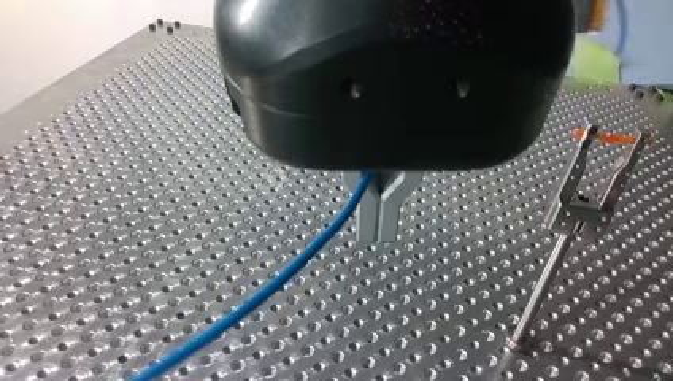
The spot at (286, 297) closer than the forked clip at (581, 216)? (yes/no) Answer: no
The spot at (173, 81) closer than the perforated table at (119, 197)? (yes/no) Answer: no
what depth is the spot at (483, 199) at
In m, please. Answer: roughly 0.477 m
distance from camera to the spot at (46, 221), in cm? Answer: roughly 39.6 cm
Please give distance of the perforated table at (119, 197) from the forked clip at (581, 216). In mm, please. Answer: roughly 369 mm
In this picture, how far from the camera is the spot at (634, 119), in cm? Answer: roughly 66.1 cm
